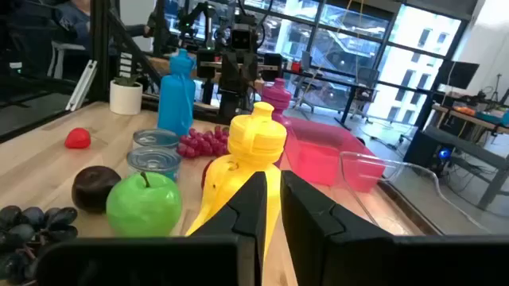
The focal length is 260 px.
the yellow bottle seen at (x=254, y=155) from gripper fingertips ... 9 centimeters
